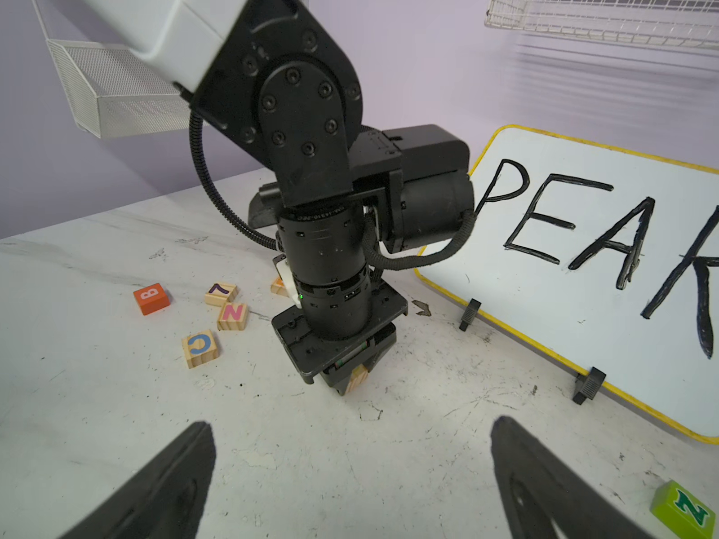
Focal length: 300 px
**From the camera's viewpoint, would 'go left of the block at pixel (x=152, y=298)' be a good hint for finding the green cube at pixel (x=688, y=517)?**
no

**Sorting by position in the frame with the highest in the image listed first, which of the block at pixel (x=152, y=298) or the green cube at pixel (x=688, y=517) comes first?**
the block

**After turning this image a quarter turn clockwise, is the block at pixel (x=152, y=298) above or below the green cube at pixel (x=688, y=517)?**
above

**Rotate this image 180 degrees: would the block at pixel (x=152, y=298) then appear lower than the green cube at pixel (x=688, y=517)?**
yes

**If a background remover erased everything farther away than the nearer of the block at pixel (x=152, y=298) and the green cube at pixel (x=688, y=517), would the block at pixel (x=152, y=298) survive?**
no

